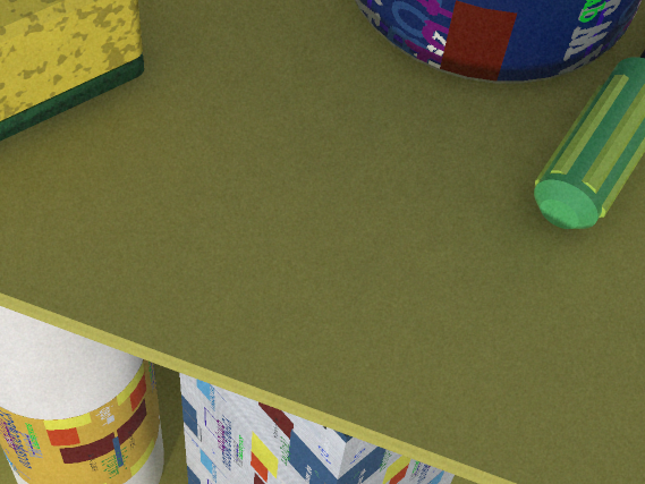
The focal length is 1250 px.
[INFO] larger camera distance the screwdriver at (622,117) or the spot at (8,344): The spot at (8,344)
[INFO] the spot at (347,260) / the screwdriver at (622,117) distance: 68 millimeters
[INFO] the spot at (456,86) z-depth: 301 millimeters
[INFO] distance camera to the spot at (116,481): 450 millimeters
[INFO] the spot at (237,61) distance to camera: 301 millimeters
